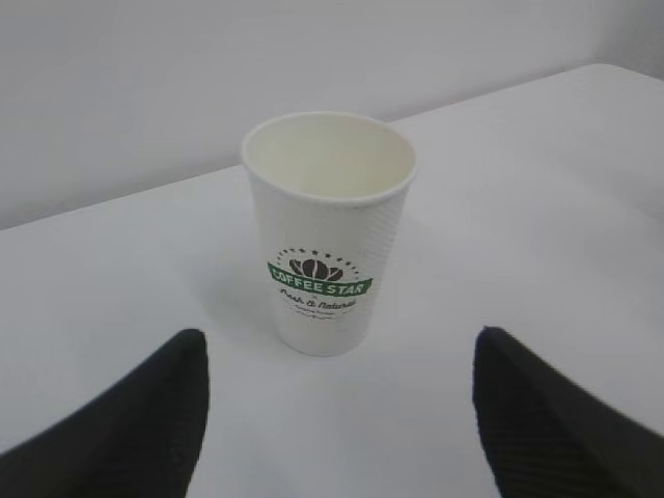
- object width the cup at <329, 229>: 69mm
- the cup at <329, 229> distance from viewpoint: 220mm
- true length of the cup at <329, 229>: 128mm
